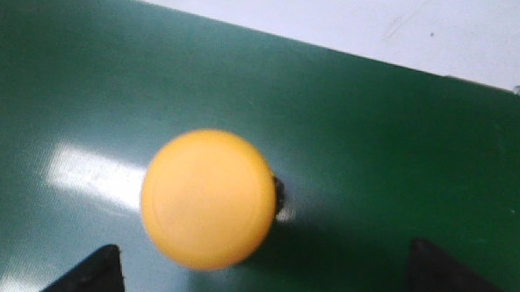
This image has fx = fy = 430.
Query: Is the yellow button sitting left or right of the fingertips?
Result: left
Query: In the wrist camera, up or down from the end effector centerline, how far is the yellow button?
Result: up 2.3 centimeters
